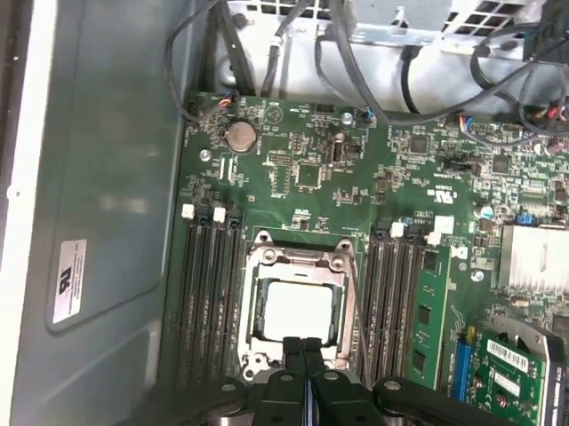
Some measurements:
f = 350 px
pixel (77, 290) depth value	13.9cm.
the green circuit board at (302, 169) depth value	24.3cm.
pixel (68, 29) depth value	11.4cm.
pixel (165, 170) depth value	22.5cm.
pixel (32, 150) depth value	9.4cm.
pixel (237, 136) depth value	23.8cm.
